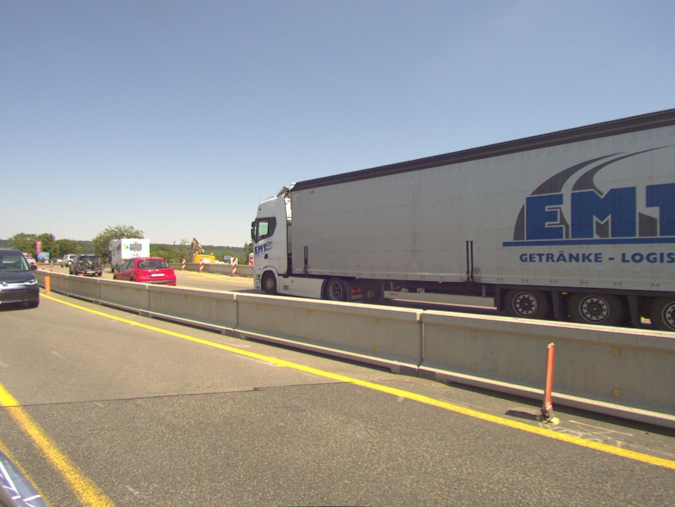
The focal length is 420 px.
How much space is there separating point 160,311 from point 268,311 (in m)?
4.23

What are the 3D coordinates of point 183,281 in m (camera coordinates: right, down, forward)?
(-6.27, 1.10, 17.03)

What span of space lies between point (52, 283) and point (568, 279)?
20062mm

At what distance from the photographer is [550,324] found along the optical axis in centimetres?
421

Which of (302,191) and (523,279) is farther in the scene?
(302,191)

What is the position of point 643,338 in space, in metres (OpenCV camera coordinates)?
(2.57, 0.69, 3.58)

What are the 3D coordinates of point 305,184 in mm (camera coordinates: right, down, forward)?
(-1074, -2221, 14018)

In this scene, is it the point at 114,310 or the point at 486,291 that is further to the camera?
the point at 114,310

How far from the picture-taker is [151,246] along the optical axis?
118 feet

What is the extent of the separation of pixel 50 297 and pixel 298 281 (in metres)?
10.8

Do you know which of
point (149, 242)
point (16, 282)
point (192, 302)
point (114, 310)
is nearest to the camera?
point (192, 302)

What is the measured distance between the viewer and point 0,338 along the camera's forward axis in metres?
8.14

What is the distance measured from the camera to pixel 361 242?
1234 centimetres

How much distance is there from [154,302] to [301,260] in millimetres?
5678

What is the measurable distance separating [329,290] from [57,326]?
23.7 feet

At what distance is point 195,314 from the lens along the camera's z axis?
8.89 m

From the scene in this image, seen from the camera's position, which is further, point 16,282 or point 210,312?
point 16,282

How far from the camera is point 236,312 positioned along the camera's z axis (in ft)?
25.7

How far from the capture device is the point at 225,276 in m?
32.6

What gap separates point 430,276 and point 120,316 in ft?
27.4

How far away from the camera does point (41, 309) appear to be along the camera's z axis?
13.2m

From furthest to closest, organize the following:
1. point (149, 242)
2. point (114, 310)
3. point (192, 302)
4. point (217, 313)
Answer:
point (149, 242)
point (114, 310)
point (192, 302)
point (217, 313)

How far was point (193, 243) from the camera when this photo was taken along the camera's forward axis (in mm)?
62717
